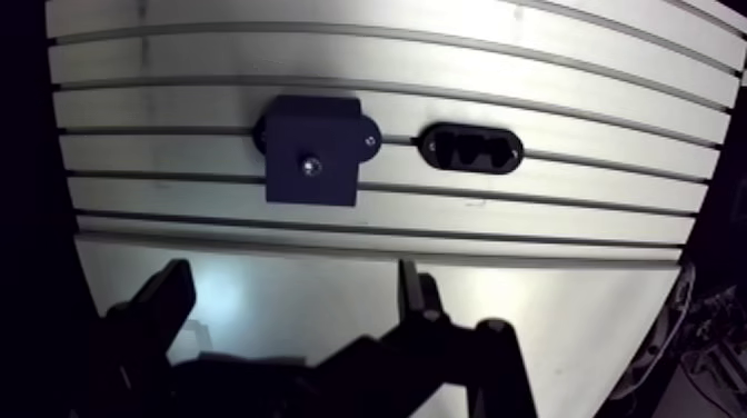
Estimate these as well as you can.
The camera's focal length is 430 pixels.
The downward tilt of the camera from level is 64°.
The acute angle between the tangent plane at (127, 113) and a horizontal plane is 0°.
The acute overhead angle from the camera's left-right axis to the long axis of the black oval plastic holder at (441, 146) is 4°.
